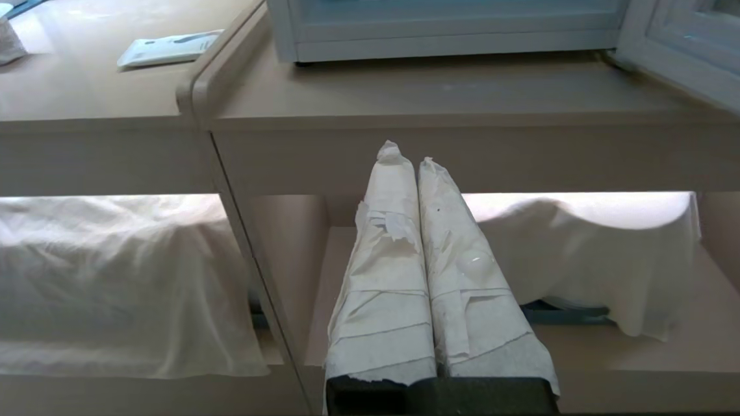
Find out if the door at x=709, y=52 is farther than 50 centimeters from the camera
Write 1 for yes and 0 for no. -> 0
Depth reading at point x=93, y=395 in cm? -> 87.0 centimeters
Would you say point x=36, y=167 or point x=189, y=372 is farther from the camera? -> point x=189, y=372
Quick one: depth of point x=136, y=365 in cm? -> 77.3 centimeters
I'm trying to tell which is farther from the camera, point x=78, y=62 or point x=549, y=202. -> point x=549, y=202
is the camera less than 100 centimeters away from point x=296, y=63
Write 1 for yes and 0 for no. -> 1
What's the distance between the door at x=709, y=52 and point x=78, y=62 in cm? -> 66.8 centimeters
